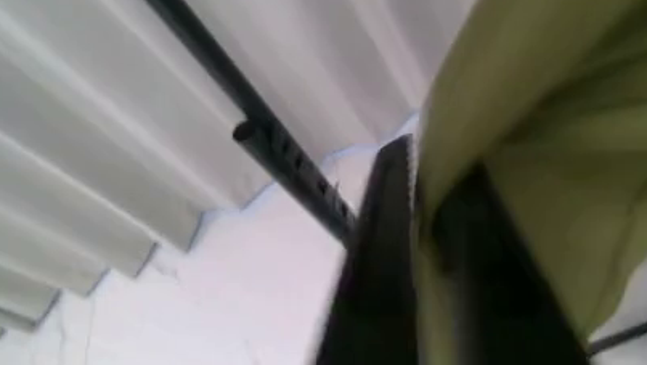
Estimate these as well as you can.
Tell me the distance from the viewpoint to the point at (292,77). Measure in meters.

I'd say 1.177 meters.

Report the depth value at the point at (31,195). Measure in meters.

Maybe 1.218 meters.

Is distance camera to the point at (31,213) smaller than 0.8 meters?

No.

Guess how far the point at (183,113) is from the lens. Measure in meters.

The depth is 1.167 meters.

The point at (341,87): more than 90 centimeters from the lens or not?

Yes.

